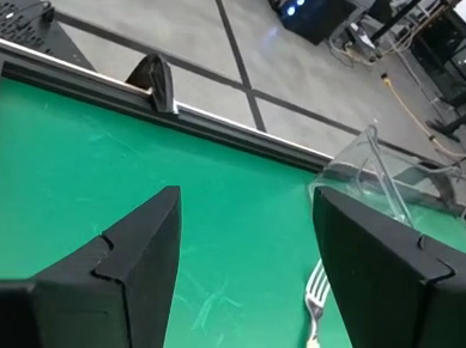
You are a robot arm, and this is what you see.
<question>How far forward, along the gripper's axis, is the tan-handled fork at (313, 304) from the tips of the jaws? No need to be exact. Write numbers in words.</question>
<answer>Nineteen centimetres.</answer>
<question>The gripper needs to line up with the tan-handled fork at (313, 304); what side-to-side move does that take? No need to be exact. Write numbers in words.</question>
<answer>Right eight centimetres.</answer>
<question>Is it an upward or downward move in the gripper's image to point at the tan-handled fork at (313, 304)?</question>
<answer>Down.</answer>
